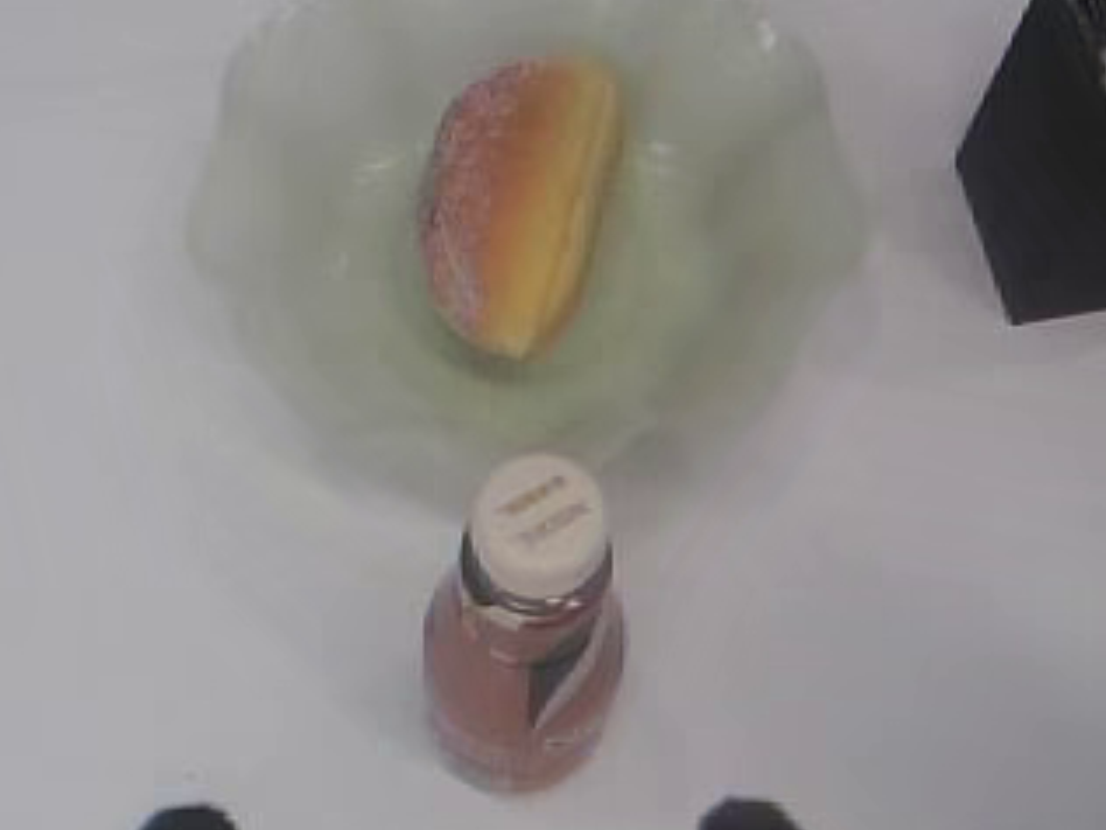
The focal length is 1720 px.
- Estimate the actual length of the bread @ (530, 138). In cm, please. Answer in JSON.
- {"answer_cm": 10.3}
- Tell me the width of the bread @ (530, 138) in the real world. In cm, please. Answer in JSON.
- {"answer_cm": 5.9}
- Find the distance between the plate @ (733, 208) and the black pen holder @ (1100, 215). In cm, please. Answer in JSON.
- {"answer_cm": 12.2}
